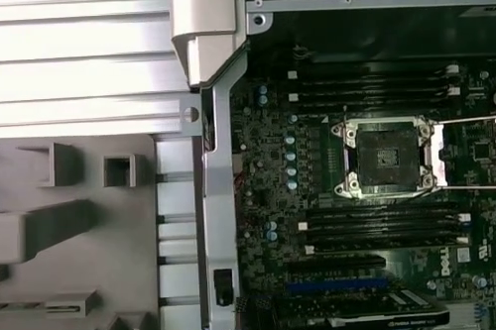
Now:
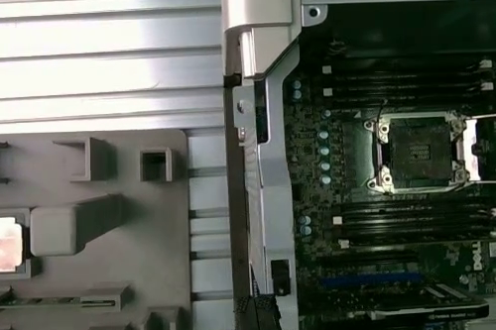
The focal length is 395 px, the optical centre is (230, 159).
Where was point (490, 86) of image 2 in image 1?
[457, 91]
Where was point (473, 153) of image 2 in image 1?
[440, 158]
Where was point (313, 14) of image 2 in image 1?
[259, 22]
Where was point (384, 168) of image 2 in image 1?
[351, 174]
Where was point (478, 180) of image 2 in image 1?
[445, 186]
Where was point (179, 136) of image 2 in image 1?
[145, 141]
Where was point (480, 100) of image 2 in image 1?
[448, 105]
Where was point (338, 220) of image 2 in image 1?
[304, 226]
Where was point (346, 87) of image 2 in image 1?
[313, 92]
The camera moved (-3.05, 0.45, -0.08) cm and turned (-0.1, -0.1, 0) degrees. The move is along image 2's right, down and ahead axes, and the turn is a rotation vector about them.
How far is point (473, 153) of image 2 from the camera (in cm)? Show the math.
Match in image 1: (440, 158)
Lens distortion: small
With the camera's turn undone = (440, 158) rotated by (0.1, 0.1, 0) degrees = (441, 157)
Shift in x = 441 − 473 = -32 px
Pixels from centre = 441 − 230 = 211 px
Depth = (focal length × move right − pixels from centre × move ahead) / shift = (395 × (-3.05) − 211 × (-0.08)) / (-32) = (-1204.75 − (-16.88)) / (-32) = -1187.87 / (-32) = 37.1 cm
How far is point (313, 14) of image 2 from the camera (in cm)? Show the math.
Match in image 1: (259, 22)
Lens distortion: small
With the camera's turn undone = (259, 22) rotated by (0.1, 0.1, 0) degrees = (260, 21)
Shift in x = 260 − 313 = -53 px
Pixels from centre = 260 − 230 = 30 px
Depth = (focal length × move right − pixels from centre × move ahead) / shift = (395 × (-3.05) − 30 × (-0.08)) / (-53) = (-1204.75 − (-2.4)) / (-53) = -1202.35 / (-53) = 22.7 cm
